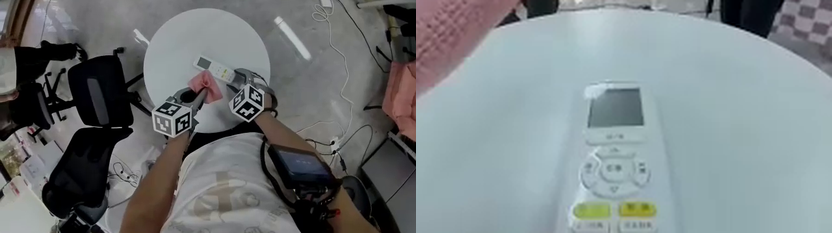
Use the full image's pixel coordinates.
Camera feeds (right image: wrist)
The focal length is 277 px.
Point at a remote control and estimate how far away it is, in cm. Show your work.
Position in the image: (612, 200)
Edges: (560, 196), (672, 196)
Apparent size = 672 - 560 = 112 px
Actual size ≈ 5.3 cm
Depth = focal length * actual size / apparent size = 277 * 5.3 / 112 = 13.1 cm
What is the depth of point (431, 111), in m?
0.240
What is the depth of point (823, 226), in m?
0.130
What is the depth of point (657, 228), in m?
0.118
